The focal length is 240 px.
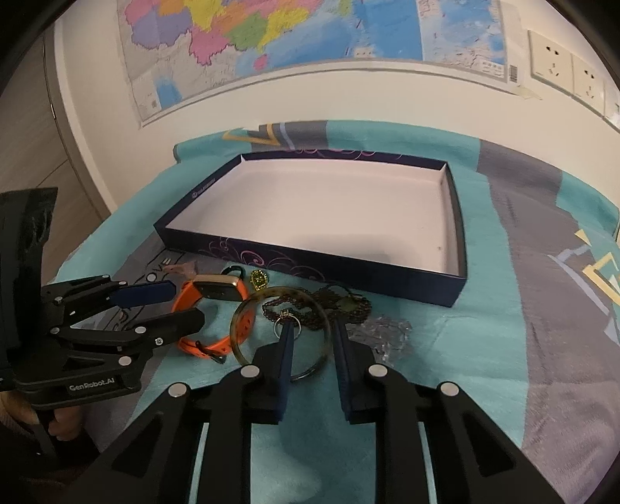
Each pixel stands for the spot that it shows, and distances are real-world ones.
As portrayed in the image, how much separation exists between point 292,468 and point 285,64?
1.657 ft

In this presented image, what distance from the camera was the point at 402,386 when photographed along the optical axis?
67mm

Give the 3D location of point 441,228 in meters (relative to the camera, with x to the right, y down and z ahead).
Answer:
(0.122, -0.037, 0.197)

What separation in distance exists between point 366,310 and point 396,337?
27 millimetres

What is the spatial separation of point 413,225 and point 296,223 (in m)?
0.113

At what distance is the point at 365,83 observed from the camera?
28.4 centimetres

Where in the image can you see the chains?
(341,306)

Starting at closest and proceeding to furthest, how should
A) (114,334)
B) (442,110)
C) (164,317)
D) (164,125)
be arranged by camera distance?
(114,334), (164,317), (442,110), (164,125)

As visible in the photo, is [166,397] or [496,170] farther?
[496,170]

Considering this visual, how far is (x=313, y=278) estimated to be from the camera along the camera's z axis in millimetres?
176

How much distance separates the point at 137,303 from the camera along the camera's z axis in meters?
0.154

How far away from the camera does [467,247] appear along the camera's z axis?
17.7 cm

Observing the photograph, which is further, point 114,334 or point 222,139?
point 222,139

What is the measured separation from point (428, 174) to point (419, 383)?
0.238m

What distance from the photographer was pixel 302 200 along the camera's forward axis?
256 mm

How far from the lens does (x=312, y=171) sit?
0.300 meters

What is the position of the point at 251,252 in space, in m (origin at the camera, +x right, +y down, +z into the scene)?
(-0.046, -0.012, 0.181)

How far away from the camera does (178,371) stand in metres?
0.140
